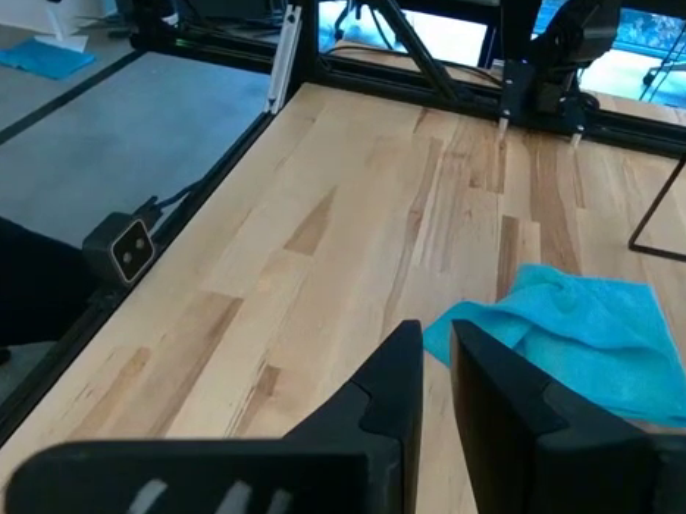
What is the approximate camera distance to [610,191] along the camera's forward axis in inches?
22.85

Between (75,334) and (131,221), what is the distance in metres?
0.100

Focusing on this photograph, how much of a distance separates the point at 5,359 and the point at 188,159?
1.074 m

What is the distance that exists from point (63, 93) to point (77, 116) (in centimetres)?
26.4

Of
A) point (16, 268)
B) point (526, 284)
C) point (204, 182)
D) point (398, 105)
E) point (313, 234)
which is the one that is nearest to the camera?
point (526, 284)

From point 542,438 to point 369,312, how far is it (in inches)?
14.79

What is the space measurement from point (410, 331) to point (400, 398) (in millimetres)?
29

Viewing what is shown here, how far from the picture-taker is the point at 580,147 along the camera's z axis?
0.655 metres

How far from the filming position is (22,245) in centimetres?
83.8

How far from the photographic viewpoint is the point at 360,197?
551 mm

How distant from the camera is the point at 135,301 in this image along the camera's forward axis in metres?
0.431

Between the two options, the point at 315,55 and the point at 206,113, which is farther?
the point at 206,113

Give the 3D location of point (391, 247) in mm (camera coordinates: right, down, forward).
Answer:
(51, -10, 492)

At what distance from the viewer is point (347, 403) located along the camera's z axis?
6.7 cm

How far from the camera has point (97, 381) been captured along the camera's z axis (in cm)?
37.6

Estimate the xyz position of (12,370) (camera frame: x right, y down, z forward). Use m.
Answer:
(-0.850, 0.296, 1.329)

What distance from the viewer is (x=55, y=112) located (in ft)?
7.791

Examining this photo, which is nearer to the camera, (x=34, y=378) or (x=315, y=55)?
(x=34, y=378)

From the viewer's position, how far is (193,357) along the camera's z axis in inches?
15.43

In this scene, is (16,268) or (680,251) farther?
(16,268)

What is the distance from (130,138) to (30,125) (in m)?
0.451

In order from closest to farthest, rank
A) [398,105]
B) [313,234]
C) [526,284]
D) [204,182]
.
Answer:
[526,284]
[313,234]
[204,182]
[398,105]

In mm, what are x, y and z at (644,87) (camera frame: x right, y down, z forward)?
(1855, -1049, 2744)
